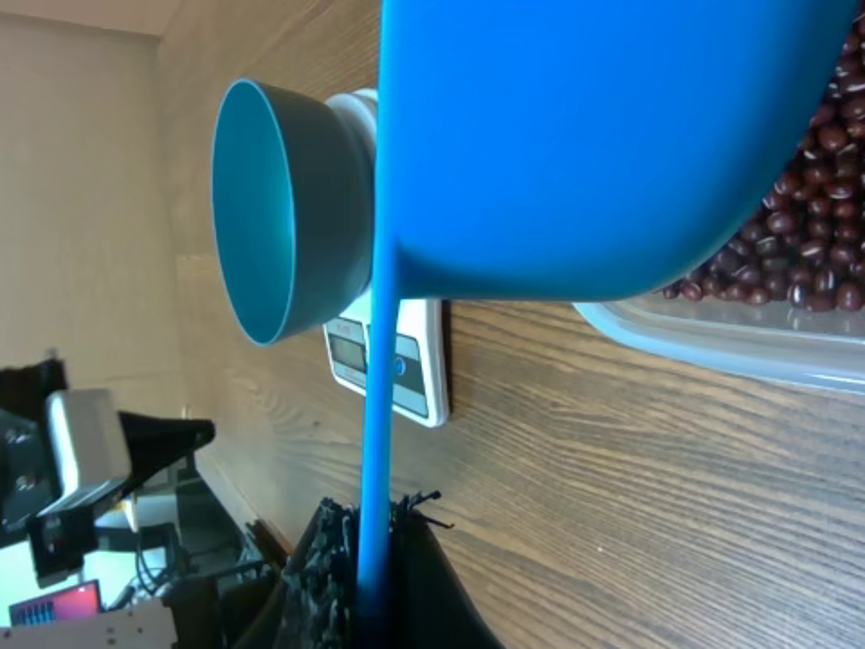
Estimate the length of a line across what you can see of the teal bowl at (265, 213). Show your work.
Real span ≈ 13.7 cm
Opposite edges: (291, 92), (291, 334)
Span in pixels = 334 - 92 = 242 px
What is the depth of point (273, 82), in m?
0.59
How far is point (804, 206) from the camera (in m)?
0.15
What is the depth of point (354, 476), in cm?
52.2
